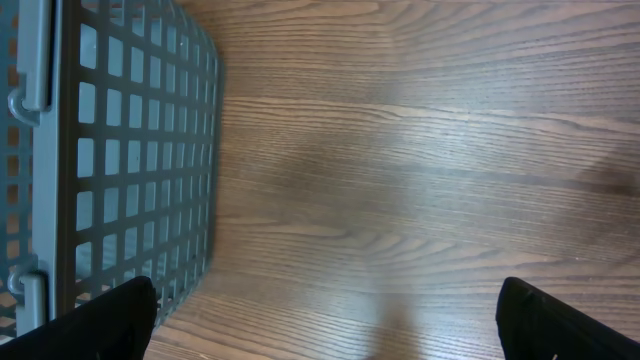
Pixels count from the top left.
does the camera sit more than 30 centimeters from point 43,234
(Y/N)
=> N
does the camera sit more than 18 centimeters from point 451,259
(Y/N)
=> Y
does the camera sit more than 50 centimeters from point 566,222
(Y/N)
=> N
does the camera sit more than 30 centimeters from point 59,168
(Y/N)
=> N
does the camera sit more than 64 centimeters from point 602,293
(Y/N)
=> N
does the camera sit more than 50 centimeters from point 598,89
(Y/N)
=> N
